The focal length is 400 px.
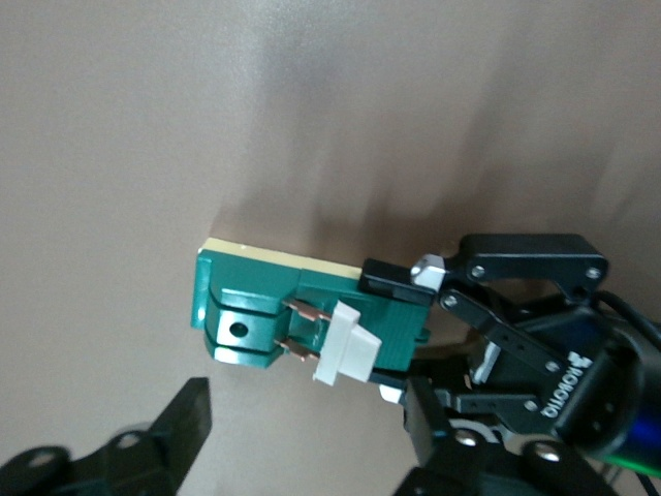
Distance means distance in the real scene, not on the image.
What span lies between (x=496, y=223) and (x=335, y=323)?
0.10 metres

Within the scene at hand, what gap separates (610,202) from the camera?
0.21m

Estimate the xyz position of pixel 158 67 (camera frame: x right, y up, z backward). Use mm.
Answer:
(-81, 84, -184)

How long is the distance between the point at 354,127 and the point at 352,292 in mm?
80

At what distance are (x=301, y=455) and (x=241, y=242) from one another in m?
0.16

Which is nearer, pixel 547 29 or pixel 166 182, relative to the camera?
pixel 547 29

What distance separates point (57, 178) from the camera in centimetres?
20.5

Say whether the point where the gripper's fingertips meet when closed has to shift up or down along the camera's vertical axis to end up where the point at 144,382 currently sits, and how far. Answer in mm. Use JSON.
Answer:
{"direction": "down", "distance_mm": 26}

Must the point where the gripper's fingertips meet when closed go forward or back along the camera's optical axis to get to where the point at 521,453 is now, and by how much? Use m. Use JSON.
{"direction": "back", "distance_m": 0.061}

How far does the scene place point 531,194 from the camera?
0.675 ft

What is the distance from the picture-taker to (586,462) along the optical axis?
0.319 ft

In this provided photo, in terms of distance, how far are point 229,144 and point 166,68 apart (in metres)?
0.04

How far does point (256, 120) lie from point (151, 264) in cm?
10.0

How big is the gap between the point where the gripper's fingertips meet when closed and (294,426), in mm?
121

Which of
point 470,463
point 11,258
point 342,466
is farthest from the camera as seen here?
point 342,466

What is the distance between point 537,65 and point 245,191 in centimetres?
15.1

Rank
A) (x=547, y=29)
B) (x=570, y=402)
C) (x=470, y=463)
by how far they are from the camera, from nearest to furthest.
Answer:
(x=470, y=463)
(x=547, y=29)
(x=570, y=402)

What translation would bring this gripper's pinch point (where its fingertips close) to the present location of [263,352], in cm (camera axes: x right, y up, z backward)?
(-2.3, 1.0, -2.9)

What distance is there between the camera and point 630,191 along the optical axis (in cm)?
20.4

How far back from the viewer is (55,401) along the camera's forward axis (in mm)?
262

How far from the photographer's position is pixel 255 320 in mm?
182

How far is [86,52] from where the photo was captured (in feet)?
0.60

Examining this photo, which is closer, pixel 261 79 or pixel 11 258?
pixel 261 79

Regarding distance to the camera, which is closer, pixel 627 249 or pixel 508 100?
pixel 508 100

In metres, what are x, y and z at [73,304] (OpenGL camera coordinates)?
(-0.153, -0.032, -0.234)

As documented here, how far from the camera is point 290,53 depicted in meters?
0.18

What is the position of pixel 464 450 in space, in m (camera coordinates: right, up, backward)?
(0.034, -0.052, -0.103)
